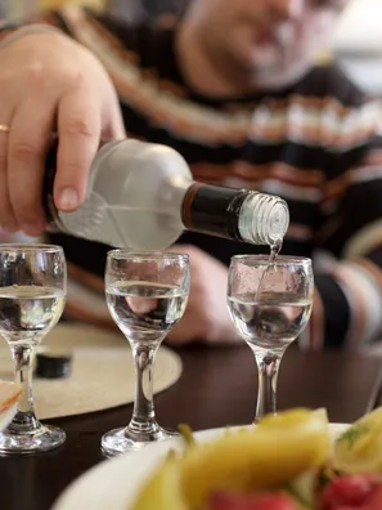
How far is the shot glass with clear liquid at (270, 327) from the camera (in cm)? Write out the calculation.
Opposite edges: (257, 254), (257, 419)
Actual size ~ 11.7 cm
Size in the image = 419 - 254 = 165 px
Focal length ~ 720 px
Depth = focal length * actual size / size in the image = 720 * 11.7 / 165 = 51.1 cm
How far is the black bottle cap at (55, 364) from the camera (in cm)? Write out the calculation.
Opposite edges: (34, 366), (71, 366)
Actual size ~ 3.6 cm
Size in the image = 71 - 34 = 37 px
Depth = focal length * actual size / size in the image = 720 * 3.6 / 37 = 70.1 cm
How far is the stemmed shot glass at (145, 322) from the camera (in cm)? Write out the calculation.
Opposite edges: (147, 252), (142, 446)
Actual size ~ 14.3 cm
Size in the image = sqrt((147 - 142)**2 + (446 - 252)**2) = 194 px
Depth = focal length * actual size / size in the image = 720 * 14.3 / 194 = 53.1 cm
